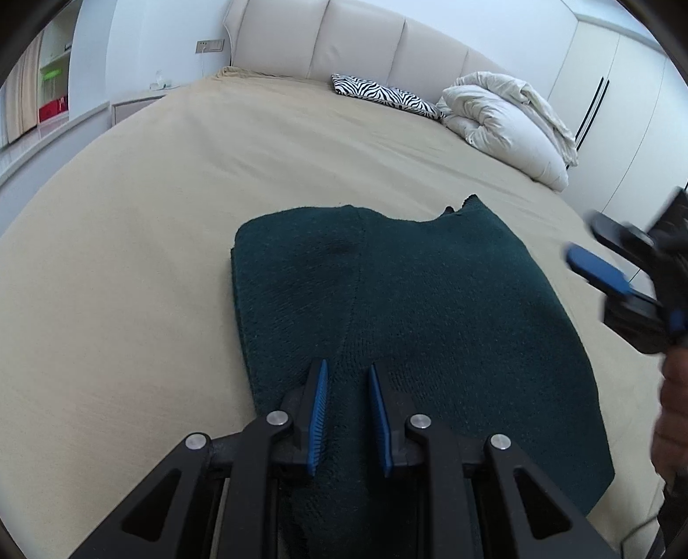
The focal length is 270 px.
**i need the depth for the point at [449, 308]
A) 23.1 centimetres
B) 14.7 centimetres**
B

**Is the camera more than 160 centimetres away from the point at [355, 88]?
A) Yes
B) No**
B

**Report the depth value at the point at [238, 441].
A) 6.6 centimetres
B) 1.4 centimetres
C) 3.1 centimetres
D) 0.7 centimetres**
A

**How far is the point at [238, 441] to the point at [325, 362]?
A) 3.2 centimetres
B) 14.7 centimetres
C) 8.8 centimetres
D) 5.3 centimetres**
D

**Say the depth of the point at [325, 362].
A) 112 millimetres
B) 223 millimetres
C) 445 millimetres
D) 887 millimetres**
A

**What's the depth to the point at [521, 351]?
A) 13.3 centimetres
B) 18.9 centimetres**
A

